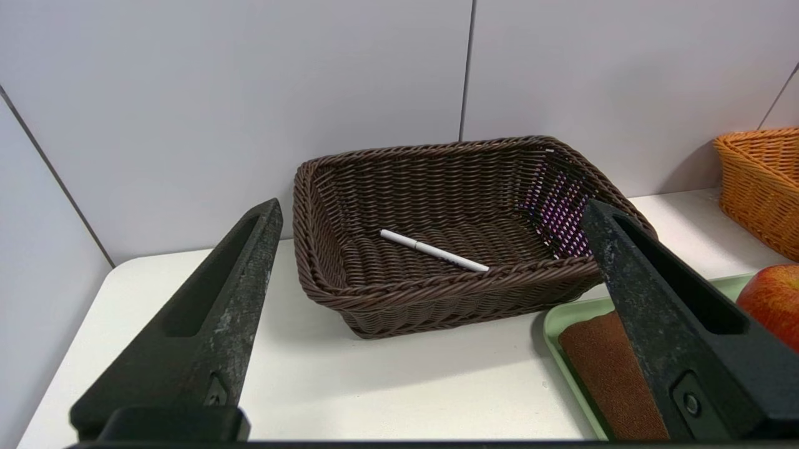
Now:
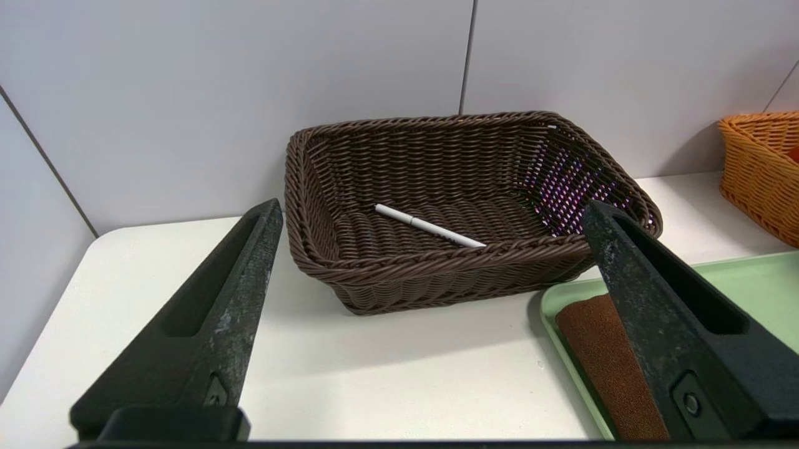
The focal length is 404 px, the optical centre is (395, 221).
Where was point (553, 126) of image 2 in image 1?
[550, 150]
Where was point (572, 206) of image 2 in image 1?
[571, 227]
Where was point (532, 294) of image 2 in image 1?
[535, 315]
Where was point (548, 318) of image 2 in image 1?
[551, 339]
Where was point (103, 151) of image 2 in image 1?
[120, 185]
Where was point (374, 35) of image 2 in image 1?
[375, 71]
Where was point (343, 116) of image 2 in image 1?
[348, 147]
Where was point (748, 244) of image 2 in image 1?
[749, 260]
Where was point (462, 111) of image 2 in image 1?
[462, 138]
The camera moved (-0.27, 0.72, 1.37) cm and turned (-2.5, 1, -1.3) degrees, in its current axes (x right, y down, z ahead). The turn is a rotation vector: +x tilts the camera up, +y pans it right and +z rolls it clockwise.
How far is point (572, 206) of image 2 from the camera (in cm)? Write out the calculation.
Same point in image 1: (571, 227)
Lens distortion: small
With the camera's turn undone = (571, 227) rotated by (2.5, -1, 1.3) degrees = (563, 213)
Parallax in x = 563 − 572 = -9 px, too small to triangulate
Depth ≈ 41.8 cm
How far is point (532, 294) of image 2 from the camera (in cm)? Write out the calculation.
Same point in image 1: (535, 315)
Lens distortion: small
With the camera's turn undone = (535, 315) rotated by (2.5, -1, 1.3) degrees = (524, 299)
Parallax in x = 524 − 532 = -8 px, too small to triangulate
Depth ≈ 38.2 cm
